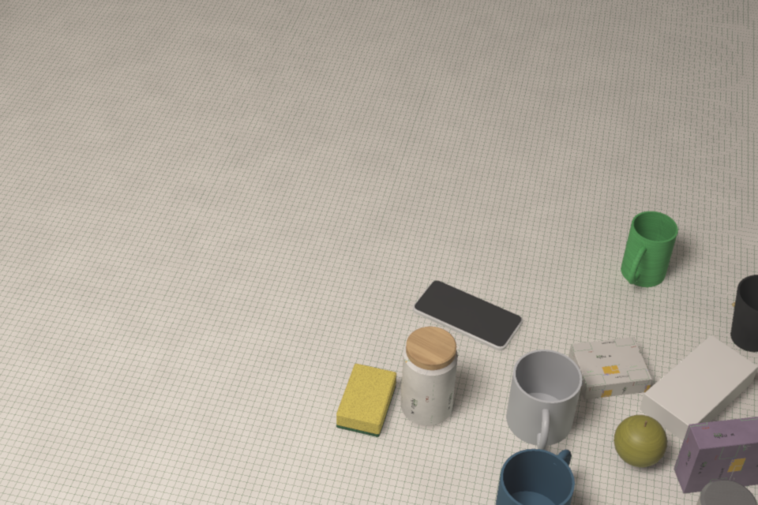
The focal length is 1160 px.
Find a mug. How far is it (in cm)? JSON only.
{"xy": [649, 248], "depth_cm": 168.6}
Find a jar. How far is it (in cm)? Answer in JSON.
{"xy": [429, 375], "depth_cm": 146.9}
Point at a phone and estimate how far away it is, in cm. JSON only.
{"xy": [468, 315], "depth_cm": 168.1}
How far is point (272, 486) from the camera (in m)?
1.48
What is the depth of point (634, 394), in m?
1.59
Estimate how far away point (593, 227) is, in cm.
183.1
